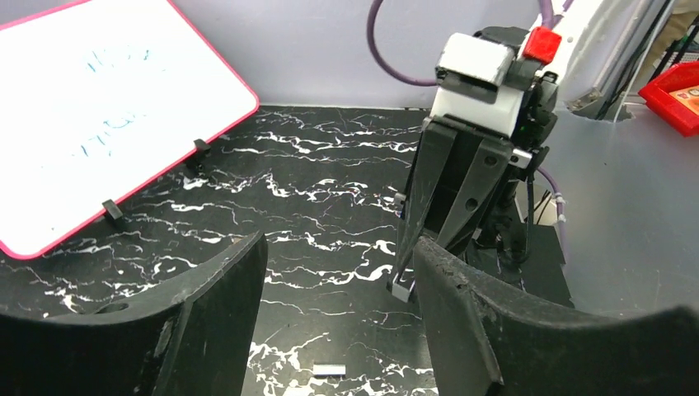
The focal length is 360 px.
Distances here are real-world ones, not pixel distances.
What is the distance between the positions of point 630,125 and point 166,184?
841 millimetres

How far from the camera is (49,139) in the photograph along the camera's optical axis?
0.487m

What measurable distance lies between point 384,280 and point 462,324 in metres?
0.370

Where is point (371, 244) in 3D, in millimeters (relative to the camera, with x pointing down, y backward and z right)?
(59, -491, 39)

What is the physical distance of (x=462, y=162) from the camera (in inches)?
10.37

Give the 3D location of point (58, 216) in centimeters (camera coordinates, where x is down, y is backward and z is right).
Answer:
(2.0, -46.6, -37.6)

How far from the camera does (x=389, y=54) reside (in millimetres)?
684

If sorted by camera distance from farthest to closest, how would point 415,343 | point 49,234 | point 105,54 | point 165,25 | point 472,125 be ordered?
point 165,25
point 105,54
point 49,234
point 415,343
point 472,125

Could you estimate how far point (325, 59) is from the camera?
70.4cm

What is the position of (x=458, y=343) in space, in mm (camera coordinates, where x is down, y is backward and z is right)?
(36, -91, 30)

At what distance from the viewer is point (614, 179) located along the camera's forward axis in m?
0.568

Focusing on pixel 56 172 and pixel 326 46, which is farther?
pixel 326 46

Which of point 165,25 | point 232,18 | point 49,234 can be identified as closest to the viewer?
point 49,234

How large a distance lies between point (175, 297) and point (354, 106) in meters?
0.682

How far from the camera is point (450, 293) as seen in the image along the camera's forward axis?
0.098 meters

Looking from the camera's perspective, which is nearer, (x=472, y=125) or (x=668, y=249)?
(x=472, y=125)

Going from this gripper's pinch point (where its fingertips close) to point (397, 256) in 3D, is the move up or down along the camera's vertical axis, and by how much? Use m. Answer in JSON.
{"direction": "down", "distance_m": 0.022}

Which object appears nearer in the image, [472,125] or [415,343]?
[472,125]

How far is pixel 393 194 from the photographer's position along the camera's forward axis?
0.555m

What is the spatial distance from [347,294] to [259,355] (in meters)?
0.123

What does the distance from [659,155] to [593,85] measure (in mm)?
170

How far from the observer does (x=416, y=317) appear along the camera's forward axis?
16.43 inches

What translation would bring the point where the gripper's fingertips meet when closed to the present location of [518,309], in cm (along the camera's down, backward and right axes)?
(0.5, 7.4, 4.0)

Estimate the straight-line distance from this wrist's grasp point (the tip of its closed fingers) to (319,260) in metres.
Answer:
0.333

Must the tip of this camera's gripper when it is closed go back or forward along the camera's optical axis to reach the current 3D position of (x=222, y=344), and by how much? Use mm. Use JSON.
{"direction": "back", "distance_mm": 50}

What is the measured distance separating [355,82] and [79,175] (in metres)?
0.507

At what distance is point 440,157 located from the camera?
0.831 feet
